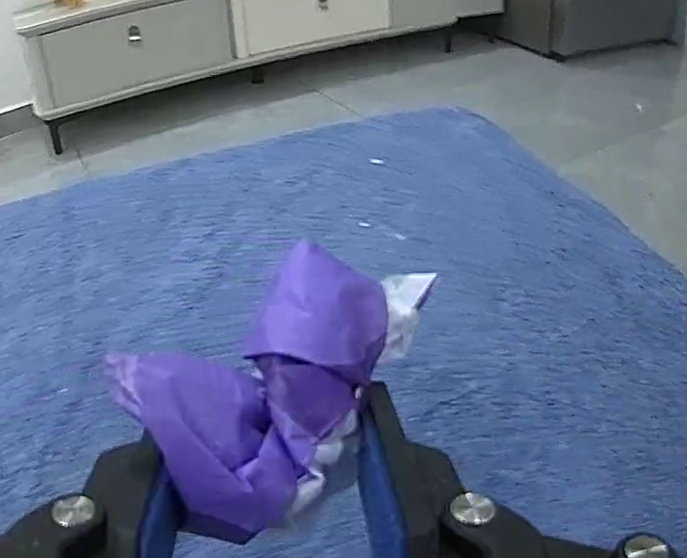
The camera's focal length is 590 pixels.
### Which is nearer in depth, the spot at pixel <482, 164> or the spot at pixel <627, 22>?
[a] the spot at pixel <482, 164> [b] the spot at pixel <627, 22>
a

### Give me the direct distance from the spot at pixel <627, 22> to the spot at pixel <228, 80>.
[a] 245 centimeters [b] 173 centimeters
b

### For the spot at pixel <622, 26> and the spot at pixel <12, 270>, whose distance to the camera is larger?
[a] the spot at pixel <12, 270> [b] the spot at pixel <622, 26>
b

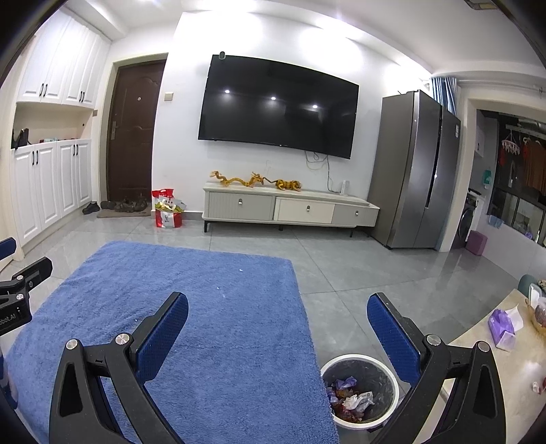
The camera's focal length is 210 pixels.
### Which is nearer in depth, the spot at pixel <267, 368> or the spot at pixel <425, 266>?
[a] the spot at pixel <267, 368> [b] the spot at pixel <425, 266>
a

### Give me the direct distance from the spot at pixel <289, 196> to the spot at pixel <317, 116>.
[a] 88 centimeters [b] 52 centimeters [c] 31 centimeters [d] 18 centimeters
a

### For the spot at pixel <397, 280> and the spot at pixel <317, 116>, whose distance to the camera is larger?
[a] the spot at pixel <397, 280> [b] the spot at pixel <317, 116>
b

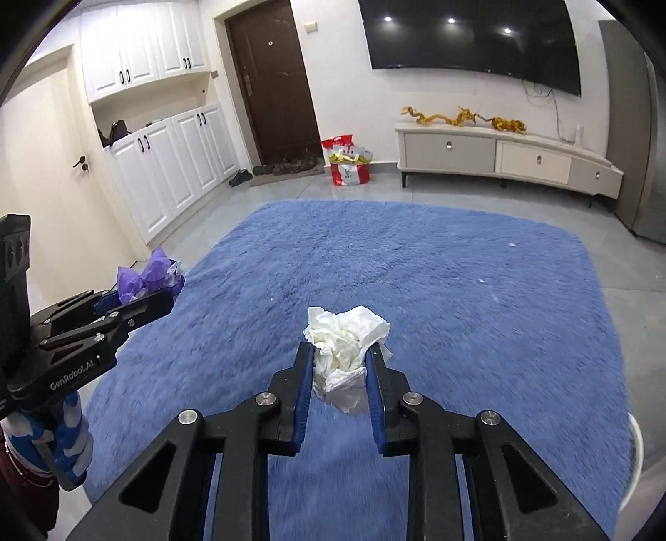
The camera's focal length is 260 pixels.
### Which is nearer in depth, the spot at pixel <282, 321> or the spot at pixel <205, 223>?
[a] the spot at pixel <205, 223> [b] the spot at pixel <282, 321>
b

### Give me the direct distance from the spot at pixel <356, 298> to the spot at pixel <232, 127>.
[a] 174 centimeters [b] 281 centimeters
b

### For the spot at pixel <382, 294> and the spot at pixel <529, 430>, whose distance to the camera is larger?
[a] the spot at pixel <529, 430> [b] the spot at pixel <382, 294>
b

